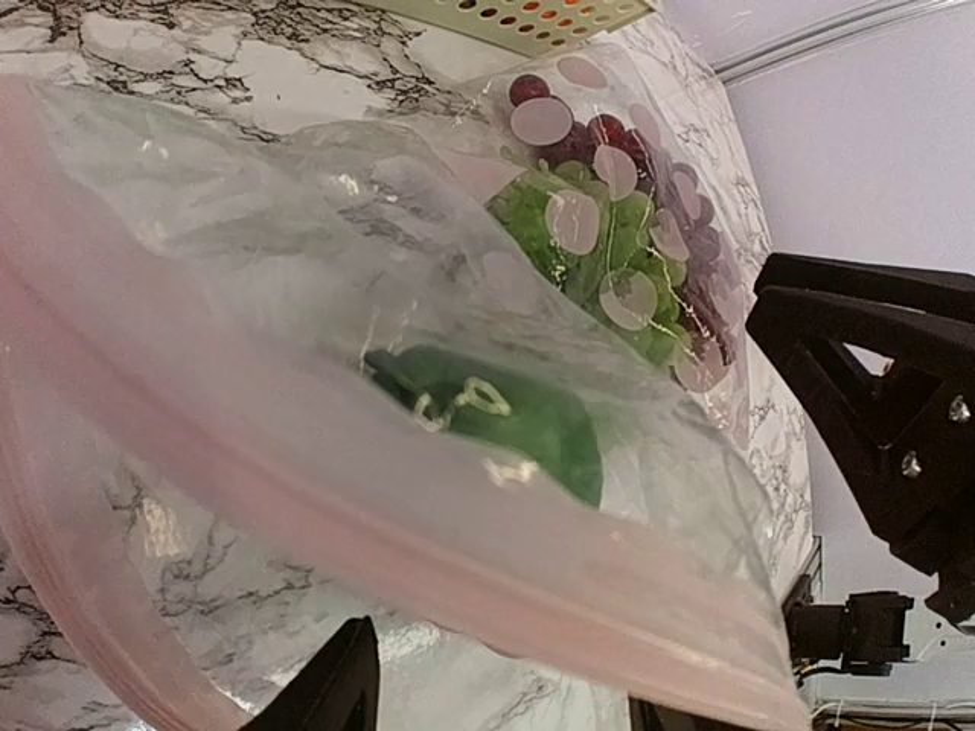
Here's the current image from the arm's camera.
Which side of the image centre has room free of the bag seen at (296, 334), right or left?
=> right
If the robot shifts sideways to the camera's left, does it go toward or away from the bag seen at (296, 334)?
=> toward
